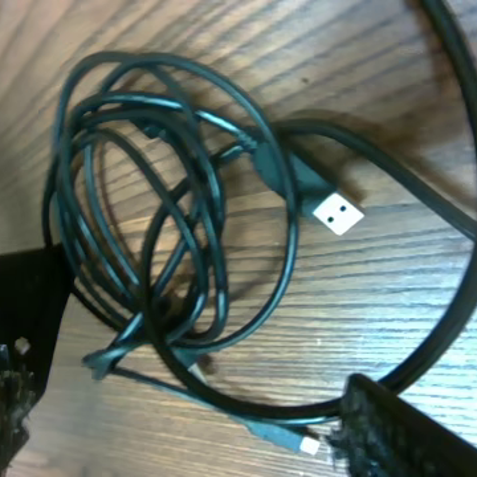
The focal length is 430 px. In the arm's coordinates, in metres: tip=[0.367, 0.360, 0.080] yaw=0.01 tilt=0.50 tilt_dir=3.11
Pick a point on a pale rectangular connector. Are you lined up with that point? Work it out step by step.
Pale rectangular connector: at (338, 212)
Going straight down, the gripper lands at: (287, 257)
Gap right in the image ≈ 0.014 m
Gap up in the image ≈ 0.019 m
Image right, in the arm's axes = (cos(yaw), sin(yaw)) = (cos(0.01), sin(0.01)) = (1.000, 0.010)
Image up, in the arm's axes = (-sin(yaw), cos(yaw)) = (-0.010, 1.000)
Move = gap right × image right + gap up × image up = 0.014 × (1.000, 0.010) + 0.019 × (-0.010, 1.000) = (0.014, 0.019) m
Target = tip + move = (0.367, 0.360) + (0.014, 0.019) = (0.381, 0.379) m
Distance to move = √(0.014² + 0.019²) = 0.024 m
Lined up (within 0.02 m)? 0.024 ≥ 0.02, so no
